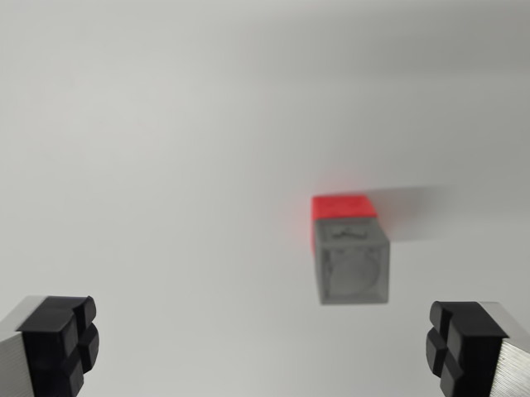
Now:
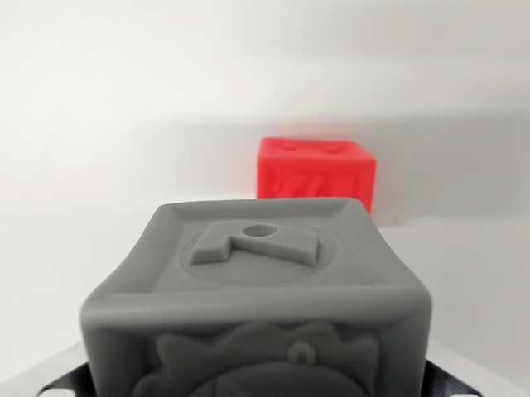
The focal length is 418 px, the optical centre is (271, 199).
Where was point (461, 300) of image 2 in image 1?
[434, 281]
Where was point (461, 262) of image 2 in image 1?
[432, 259]
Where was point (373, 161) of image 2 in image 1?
[375, 215]
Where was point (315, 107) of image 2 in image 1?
[341, 179]
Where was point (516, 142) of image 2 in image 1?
[457, 190]
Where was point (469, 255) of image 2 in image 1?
[436, 254]
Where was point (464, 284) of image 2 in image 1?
[435, 271]
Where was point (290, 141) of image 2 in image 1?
[328, 199]
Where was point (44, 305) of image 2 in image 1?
[189, 298]
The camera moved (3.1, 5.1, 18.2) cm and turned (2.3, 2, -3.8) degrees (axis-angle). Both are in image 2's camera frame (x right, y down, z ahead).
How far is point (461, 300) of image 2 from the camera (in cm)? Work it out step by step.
In image 1: (434, 281)
Lens distortion: small
Corrected for the turn = (434, 281) rotated by (-2.3, -2, 3.8) degrees = (413, 308)
Disparity in x = 413 - 461 = -48 px
Pixels from centre = 413 - 271 = 142 px
Depth = (focal length * move right - pixels from centre * move ahead) / disparity = (418 * 3.1 - 142 * 18.2) / (-48) = (1295.8 - 2584.4) / (-48) = -1288.6 / (-48) = 26.8 cm
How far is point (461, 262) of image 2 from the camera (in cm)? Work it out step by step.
In image 1: (432, 259)
Lens distortion: small
Corrected for the turn = (432, 259) rotated by (-2.3, -2, 3.8) degrees = (412, 285)
Disparity in x = 412 - 461 = -49 px
Pixels from centre = 412 - 271 = 141 px
Depth = (focal length * move right - pixels from centre * move ahead) / disparity = (418 * 3.1 - 141 * 18.2) / (-49) = (1295.8 - 2566.2) / (-49) = -1270.4 / (-49) = 25.9 cm
